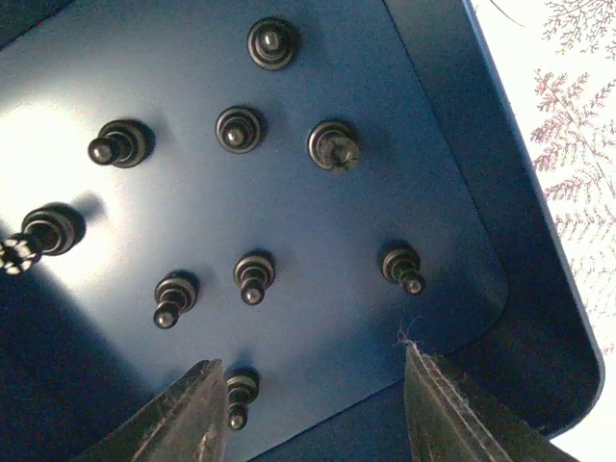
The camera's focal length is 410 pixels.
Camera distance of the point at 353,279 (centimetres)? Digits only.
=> 16.6
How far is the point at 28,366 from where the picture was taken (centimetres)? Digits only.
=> 16.5
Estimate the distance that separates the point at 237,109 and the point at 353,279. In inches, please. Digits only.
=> 3.1
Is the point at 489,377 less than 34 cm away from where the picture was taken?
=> yes
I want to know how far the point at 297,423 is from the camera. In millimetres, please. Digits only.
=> 186
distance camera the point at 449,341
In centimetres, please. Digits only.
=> 17.9
